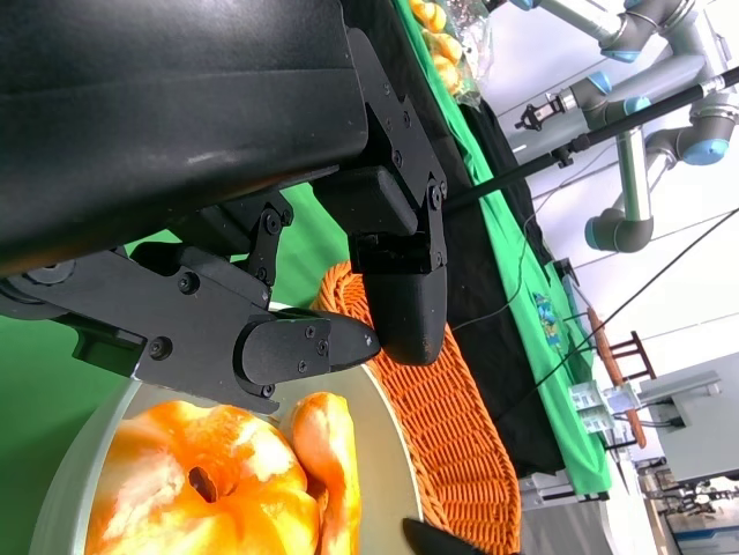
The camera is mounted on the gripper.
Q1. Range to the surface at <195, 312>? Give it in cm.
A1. 8.8 centimeters

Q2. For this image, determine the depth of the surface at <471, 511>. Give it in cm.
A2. 44.4 centimeters

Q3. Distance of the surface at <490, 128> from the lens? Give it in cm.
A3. 123.8 centimeters

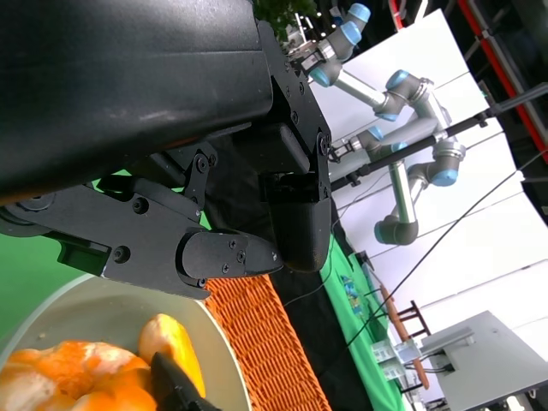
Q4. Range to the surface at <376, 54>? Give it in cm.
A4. 187.4 centimeters

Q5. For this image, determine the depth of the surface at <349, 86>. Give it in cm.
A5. 157.9 centimeters

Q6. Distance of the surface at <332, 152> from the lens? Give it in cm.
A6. 154.6 centimeters

